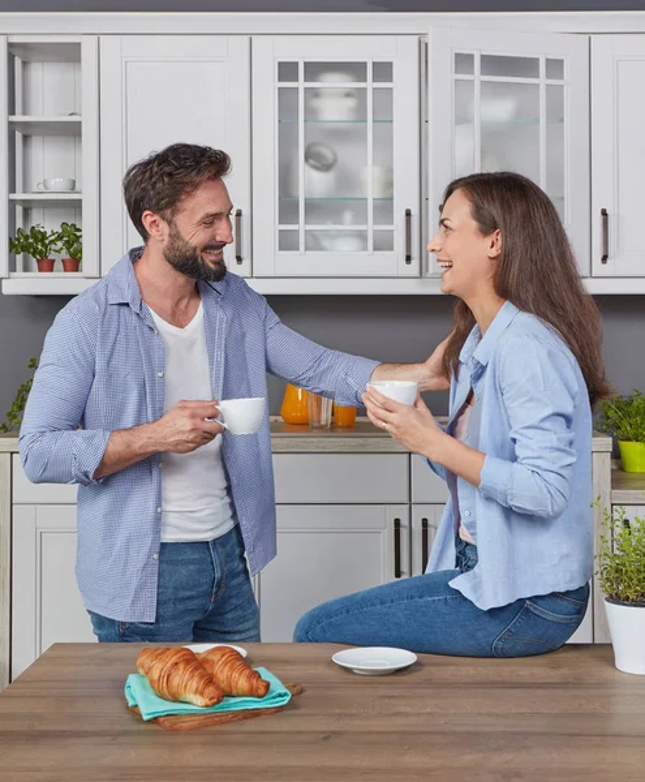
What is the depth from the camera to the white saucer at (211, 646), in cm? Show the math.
Edge pixels: (184, 646), (247, 651)
Physical size across the line of sight ~ 8.7 cm
Size in the image = sqrt((247 - 184)**2 + (651 - 646)**2) = 63 px
Focal length ~ 1040 px
Depth = focal length * physical size / size in the image = 1040 * 8.7 / 63 = 143.6 cm
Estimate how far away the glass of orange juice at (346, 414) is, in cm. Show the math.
Edge pixels: (344, 405), (344, 428)
Physical size across the line of sight ~ 7.3 cm
Size in the image = 428 - 405 = 23 px
Depth = focal length * physical size / size in the image = 1040 * 7.3 / 23 = 330.1 cm
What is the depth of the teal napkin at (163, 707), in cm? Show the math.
Edge pixels: (125, 700), (291, 692)
Physical size across the line of sight ~ 19.7 cm
Size in the image = sqrt((291 - 125)**2 + (700 - 692)**2) = 166 px
Depth = focal length * physical size / size in the image = 1040 * 19.7 / 166 = 123.4 cm
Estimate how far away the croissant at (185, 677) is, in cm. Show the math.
Edge pixels: (154, 646), (201, 707)
Physical size across the line of sight ~ 9.2 cm
Size in the image = sqrt((201 - 154)**2 + (707 - 646)**2) = 77 px
Depth = focal length * physical size / size in the image = 1040 * 9.2 / 77 = 124.3 cm
